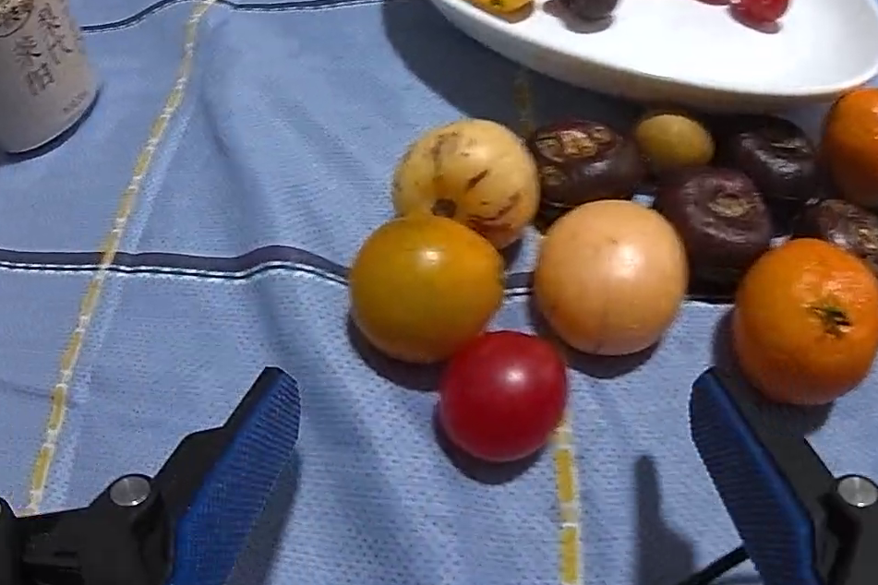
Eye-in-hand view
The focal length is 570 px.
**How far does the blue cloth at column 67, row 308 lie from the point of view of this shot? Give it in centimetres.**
15.3

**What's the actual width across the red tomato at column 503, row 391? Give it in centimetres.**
2.9

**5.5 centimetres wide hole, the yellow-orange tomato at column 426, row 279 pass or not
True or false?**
True.

